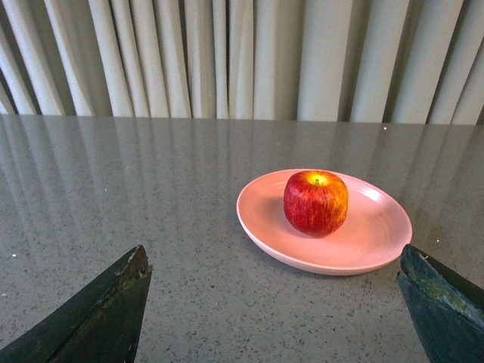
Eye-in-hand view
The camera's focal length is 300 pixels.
### Could the gripper sweep through the whole left half of the photo and hit the apple? Format: JSON
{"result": "no"}

### Swinging the camera right or left would put the apple closer to the centre of view. Which is it? Format: JSON
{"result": "right"}

